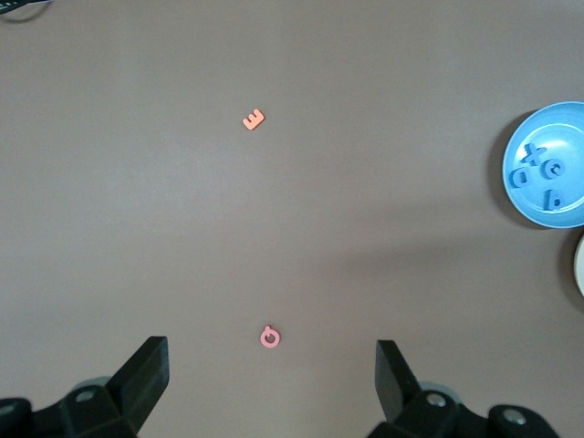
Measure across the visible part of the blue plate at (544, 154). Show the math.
Physical size ≈ 18.3 cm
Edge pixels: (543, 109), (543, 224)
Size in the image = 224 − 109 = 115 px
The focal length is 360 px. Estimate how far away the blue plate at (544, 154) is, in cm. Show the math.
Depth = focal length × physical size ÷ size in the image = 360 × 18.3 ÷ 115 = 57.3 cm
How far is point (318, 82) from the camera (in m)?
0.574
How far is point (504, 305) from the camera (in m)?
0.600
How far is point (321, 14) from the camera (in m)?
0.564
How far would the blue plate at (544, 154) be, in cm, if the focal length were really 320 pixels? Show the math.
Depth = focal length × physical size ÷ size in the image = 320 × 18.3 ÷ 115 = 50.9 cm
